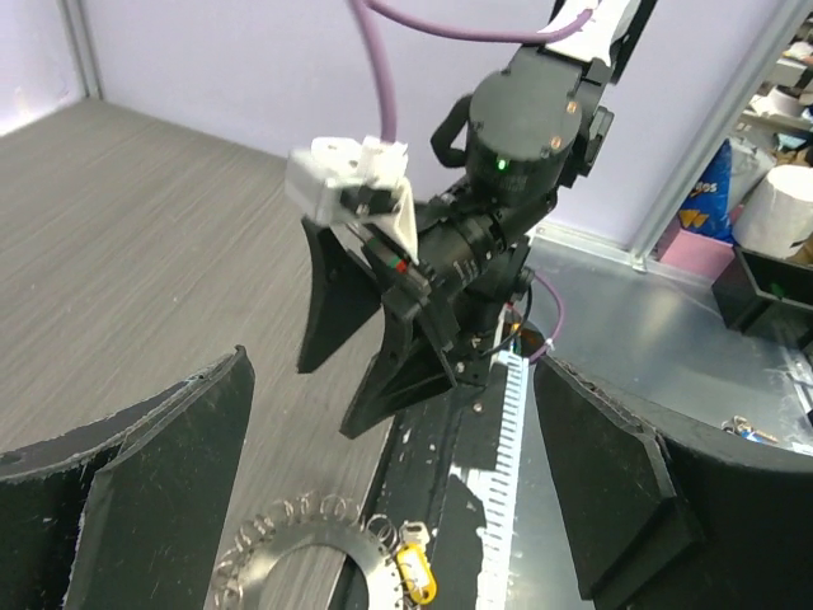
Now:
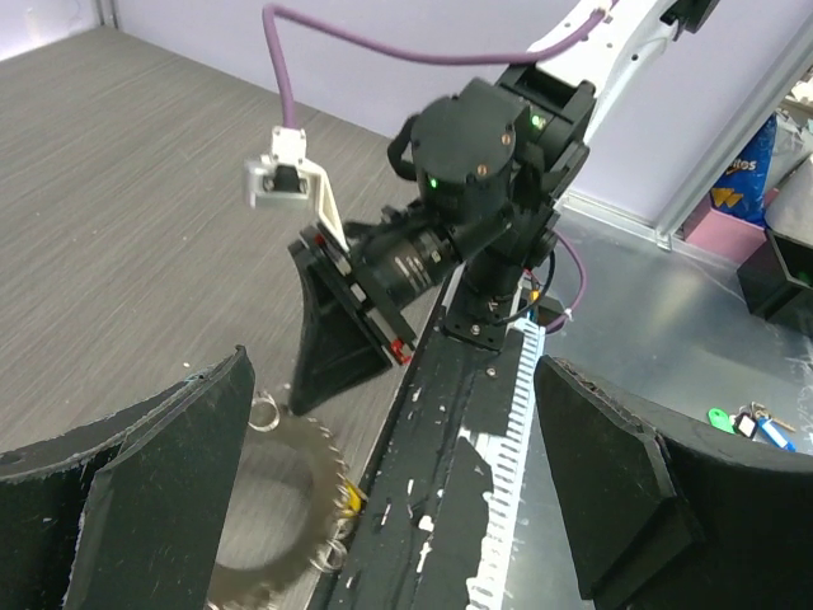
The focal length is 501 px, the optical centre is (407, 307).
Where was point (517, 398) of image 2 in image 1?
[505, 431]
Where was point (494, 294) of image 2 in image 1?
[476, 330]
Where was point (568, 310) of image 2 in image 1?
[549, 340]
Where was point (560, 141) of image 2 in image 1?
moved
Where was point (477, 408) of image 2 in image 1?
[466, 444]
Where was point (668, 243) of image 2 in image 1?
[643, 265]
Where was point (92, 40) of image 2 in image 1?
[78, 112]
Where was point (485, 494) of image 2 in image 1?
[479, 530]
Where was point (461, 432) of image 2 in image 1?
[452, 470]
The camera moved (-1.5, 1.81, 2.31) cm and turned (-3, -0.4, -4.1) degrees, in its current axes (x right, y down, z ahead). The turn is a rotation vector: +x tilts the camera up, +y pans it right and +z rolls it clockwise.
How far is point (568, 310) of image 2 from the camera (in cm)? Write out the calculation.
In image 1: (549, 340)
Lens distortion: small
With the camera's turn undone = (549, 340) rotated by (3, 0.4, 4.1) degrees = (551, 324)
Shift in x = 551 - 568 = -17 px
Pixels from centre = 551 - 407 = 144 px
Depth = (focal length * move right - pixels from centre * move ahead) / shift = (501 * (-1.5) - 144 * 2.31) / (-17) = (-751.5 - 332.64) / (-17) = -1084.14 / (-17) = 63.8 cm
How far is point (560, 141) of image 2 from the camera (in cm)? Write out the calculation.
In image 1: it moved, so can't triangulate
Depth ~ 32.5 cm
